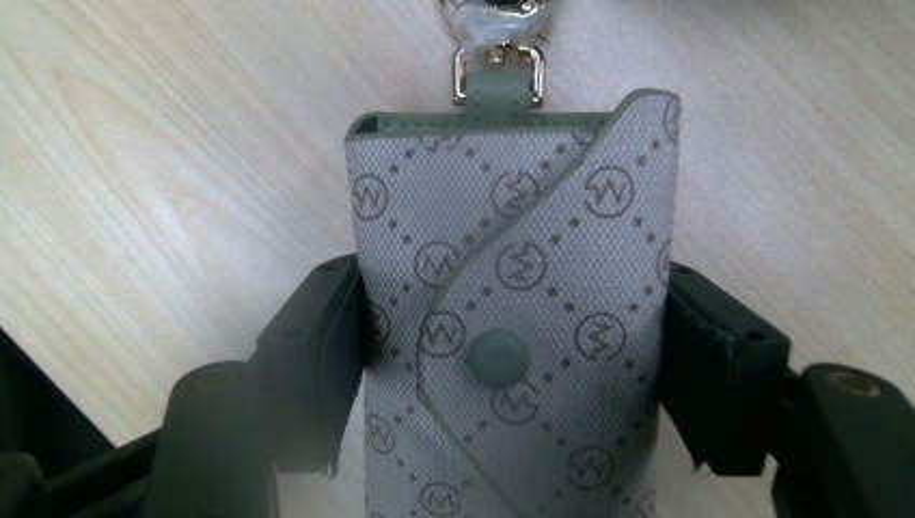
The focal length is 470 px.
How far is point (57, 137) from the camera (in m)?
0.122
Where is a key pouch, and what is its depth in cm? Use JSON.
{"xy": [512, 201], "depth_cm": 7.3}
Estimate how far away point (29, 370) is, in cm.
18.6
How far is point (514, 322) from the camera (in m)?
0.071
